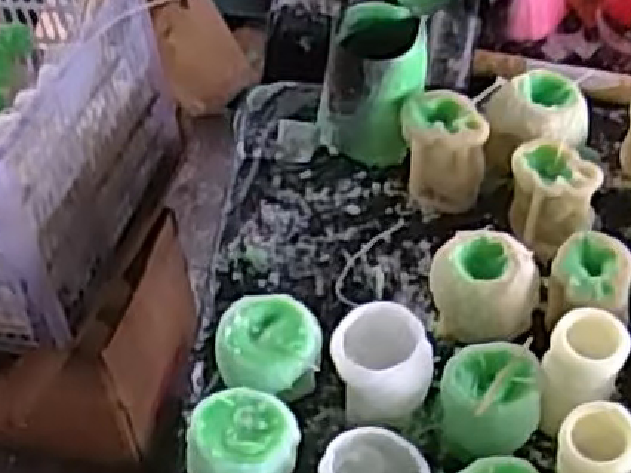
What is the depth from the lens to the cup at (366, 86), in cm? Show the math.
Opposite edges: (395, 5), (362, 165)
True span parallel to the image plane: about 14.2 cm
Span in the image = sqrt((395 - 362)^2 + (165 - 5)^2) = 163 px
Focal length: about 1010 px
Depth = focal length * true span / span in the image = 1010 * 14.2 / 163 = 88.0 cm
